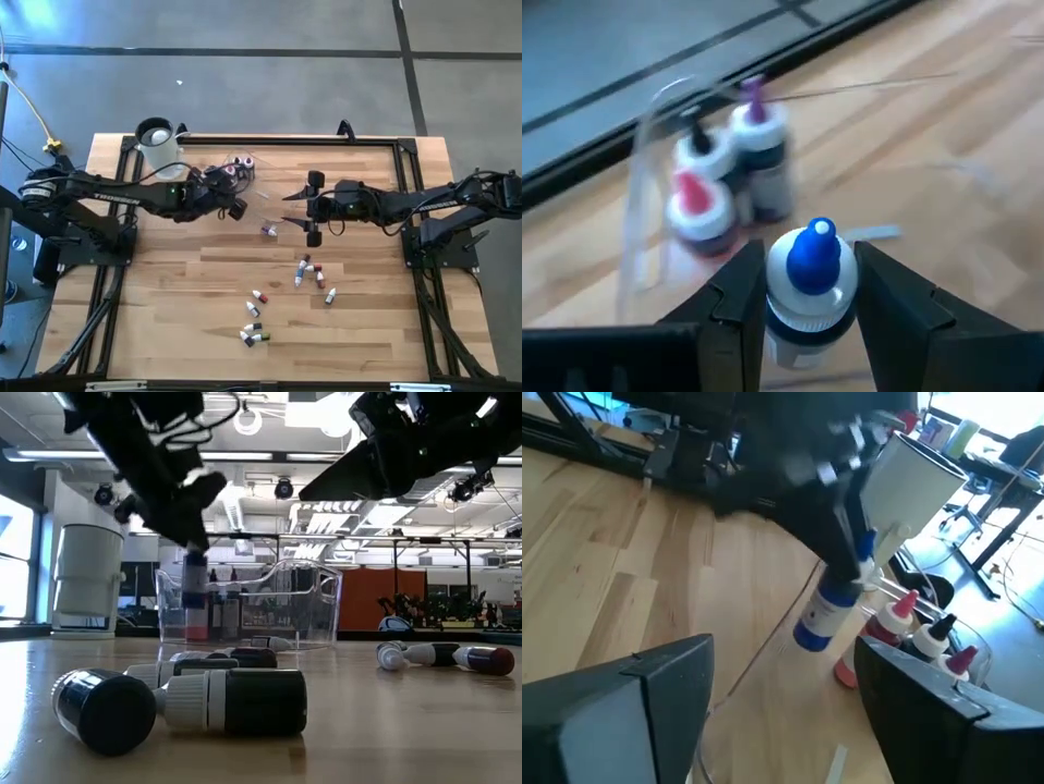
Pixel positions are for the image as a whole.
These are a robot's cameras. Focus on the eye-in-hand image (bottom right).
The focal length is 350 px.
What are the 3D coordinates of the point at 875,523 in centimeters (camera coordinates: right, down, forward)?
(11.8, -8.3, 46.3)

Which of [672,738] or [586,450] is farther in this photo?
[586,450]

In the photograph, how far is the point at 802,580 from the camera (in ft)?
1.59

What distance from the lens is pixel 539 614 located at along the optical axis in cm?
28.9

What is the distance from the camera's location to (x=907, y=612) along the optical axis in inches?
12.70

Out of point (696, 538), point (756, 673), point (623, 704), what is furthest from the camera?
point (696, 538)

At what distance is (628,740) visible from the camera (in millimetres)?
50

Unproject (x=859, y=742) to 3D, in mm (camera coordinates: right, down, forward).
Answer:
(68, 139, 324)

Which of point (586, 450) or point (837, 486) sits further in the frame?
point (586, 450)

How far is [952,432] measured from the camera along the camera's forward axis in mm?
2122

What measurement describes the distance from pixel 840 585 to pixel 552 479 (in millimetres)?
413

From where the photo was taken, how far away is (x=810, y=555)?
0.54m

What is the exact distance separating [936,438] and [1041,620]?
1654 millimetres

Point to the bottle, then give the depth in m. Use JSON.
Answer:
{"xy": [829, 605], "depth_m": 0.281}

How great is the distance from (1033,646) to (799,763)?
2.73 m

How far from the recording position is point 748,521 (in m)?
0.56

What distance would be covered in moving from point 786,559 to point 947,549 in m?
3.11

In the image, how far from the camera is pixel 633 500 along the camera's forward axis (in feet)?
1.57
